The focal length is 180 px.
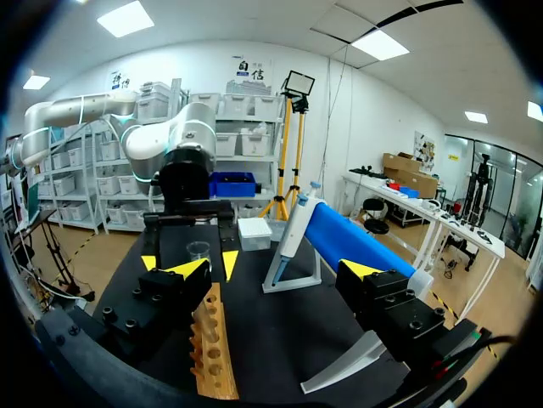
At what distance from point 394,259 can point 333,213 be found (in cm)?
13.0

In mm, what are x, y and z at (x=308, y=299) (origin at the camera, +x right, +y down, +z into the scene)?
(84, 257, 400)

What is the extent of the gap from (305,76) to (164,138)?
5.202 ft

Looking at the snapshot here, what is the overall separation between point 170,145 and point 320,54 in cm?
290.5

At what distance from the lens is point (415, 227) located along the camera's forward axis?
2496 millimetres

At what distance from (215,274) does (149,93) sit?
194.7 centimetres

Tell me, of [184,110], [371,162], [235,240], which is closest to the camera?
[235,240]

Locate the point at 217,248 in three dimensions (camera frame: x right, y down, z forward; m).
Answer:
(-0.203, 0.176, 0.593)

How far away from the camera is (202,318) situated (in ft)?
0.787

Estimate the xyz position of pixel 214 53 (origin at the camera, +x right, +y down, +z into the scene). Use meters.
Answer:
(-0.828, -1.969, 1.727)

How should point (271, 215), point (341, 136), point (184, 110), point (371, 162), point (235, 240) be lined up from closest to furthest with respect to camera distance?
point (235, 240)
point (184, 110)
point (271, 215)
point (341, 136)
point (371, 162)

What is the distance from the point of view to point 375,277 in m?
0.061

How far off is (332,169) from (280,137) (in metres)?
1.053

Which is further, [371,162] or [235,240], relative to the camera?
[371,162]

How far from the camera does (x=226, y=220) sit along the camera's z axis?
0.789ft

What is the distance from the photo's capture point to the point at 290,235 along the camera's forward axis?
314 millimetres

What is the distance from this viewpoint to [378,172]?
295.6 cm

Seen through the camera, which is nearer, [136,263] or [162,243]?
[136,263]

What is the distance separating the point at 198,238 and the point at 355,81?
10.437ft

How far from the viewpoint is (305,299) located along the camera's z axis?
1.316 feet

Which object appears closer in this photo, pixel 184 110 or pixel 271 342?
pixel 271 342

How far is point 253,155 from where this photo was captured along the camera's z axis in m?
1.777

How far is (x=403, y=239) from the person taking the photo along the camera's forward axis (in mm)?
2133
